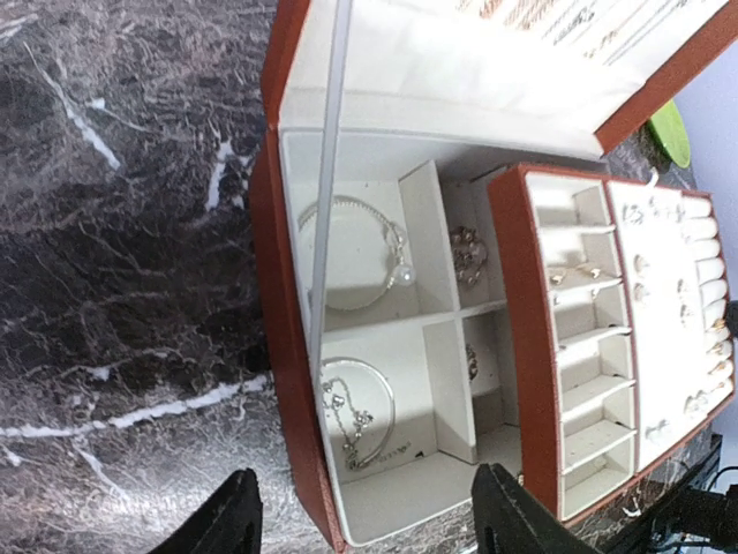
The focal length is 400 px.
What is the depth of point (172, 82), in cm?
18.3
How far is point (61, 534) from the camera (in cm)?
13.1
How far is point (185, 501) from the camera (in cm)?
16.2
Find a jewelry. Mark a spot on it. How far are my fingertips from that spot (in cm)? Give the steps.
Where the fingertips would meet: pixel (368, 487), depth ≈ 9.2 cm
Jewelry: pixel (467, 247), depth ≈ 23.4 cm
Ahead = object depth - fingertip depth = 23.4 - 9.2 = 14.2 cm
Right of the fingertips ≈ 6.3 cm
Down from the fingertips ≈ -7.2 cm
Straight-line distance = sqrt(ahead^2 + right^2 + down^2) = sqrt(14.2^2 + 6.3^2 + (-7.2)^2) = 17.1 cm
